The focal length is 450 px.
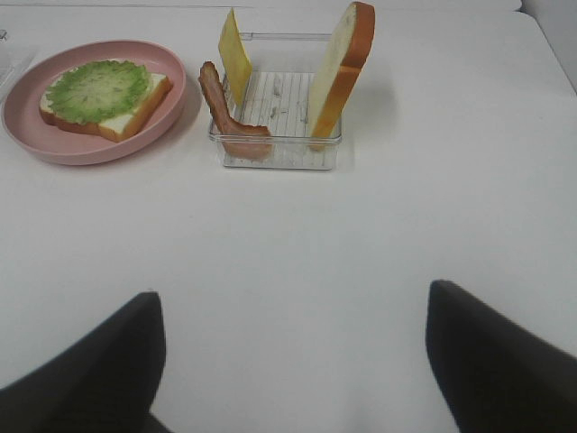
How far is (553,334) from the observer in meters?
0.353

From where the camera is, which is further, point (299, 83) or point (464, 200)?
point (299, 83)

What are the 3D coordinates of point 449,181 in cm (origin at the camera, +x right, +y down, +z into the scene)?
(16.0, -1.9, 45.3)

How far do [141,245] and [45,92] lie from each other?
0.242 m

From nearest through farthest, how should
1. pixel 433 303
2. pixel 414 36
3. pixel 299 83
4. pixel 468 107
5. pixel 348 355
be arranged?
1. pixel 433 303
2. pixel 348 355
3. pixel 468 107
4. pixel 299 83
5. pixel 414 36

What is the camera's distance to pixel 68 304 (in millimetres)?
380

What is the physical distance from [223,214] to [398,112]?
0.238 metres

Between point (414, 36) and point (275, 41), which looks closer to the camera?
point (275, 41)

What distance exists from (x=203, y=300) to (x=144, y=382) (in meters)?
0.279

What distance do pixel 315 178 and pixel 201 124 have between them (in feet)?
0.507

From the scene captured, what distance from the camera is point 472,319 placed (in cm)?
9.5

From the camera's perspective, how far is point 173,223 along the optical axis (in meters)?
0.430

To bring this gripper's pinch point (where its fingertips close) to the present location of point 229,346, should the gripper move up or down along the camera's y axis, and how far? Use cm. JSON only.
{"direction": "down", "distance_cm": 8.3}

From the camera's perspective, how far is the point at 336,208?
1.427 feet

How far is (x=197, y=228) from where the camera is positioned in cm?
42.5

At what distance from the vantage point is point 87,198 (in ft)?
1.483

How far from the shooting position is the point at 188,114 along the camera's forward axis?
0.531m

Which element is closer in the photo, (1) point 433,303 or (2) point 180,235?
(1) point 433,303

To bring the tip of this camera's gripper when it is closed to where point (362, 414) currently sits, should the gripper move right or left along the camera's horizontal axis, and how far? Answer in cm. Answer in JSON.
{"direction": "right", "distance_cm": 5.2}

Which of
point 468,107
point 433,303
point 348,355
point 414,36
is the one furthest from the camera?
point 414,36

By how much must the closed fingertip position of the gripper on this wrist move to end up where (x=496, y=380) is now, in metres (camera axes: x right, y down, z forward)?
(0.039, 0.003, -0.034)

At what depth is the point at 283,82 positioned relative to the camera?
22.20 inches

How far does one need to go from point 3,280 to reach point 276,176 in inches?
10.33

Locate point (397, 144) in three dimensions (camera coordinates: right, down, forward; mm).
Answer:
(117, -60, 488)

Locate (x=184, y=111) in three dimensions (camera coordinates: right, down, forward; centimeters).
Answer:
(-12.4, -10.5, 53.5)

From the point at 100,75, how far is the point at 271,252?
1.010ft

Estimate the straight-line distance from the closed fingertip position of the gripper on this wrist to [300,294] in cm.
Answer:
26.3
